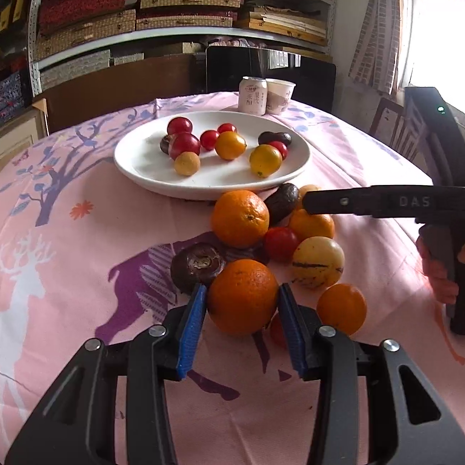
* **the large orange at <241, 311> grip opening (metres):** 0.036
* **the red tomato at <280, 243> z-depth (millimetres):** 165
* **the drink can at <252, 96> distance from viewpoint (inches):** 16.1
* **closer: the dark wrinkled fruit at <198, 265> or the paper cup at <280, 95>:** dark wrinkled fruit
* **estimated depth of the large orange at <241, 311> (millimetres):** 105
